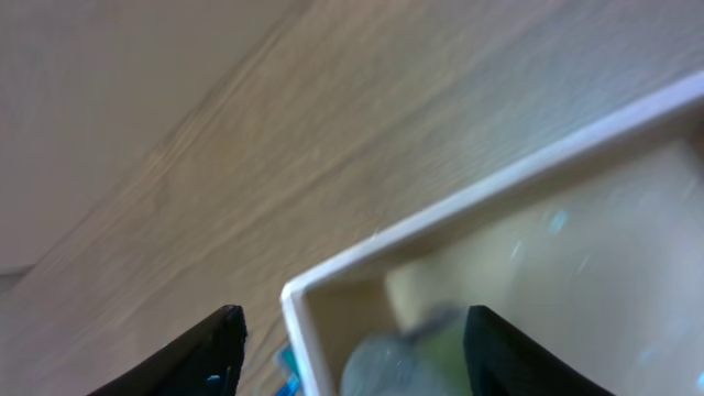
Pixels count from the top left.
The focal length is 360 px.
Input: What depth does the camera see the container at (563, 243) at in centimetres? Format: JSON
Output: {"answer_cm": 19.8}
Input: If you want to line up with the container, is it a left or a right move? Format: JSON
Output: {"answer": "right"}
